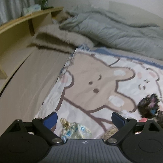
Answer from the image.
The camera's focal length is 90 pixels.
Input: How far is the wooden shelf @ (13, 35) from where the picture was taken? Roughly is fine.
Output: 62cm
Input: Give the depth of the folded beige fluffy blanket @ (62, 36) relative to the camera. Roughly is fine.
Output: 58cm
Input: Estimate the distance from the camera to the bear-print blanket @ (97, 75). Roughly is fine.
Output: 45cm
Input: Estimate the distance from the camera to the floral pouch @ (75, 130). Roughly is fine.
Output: 25cm
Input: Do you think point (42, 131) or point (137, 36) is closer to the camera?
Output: point (42, 131)
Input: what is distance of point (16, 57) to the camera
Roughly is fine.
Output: 58cm
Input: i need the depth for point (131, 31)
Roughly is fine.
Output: 68cm
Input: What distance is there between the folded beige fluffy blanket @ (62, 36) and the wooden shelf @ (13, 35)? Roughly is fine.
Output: 52cm
